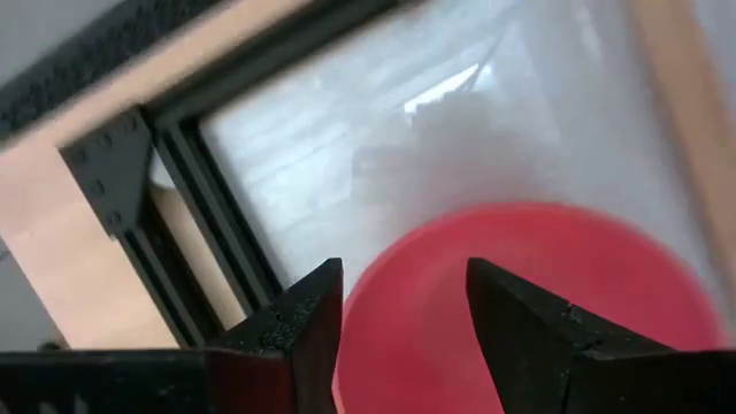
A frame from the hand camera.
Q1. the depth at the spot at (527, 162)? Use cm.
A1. 20

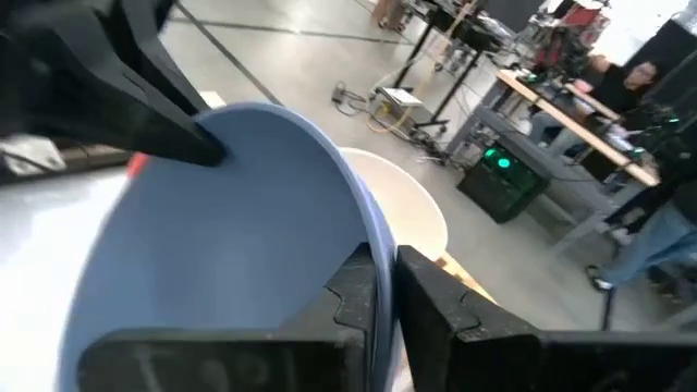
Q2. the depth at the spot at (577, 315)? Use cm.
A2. 236

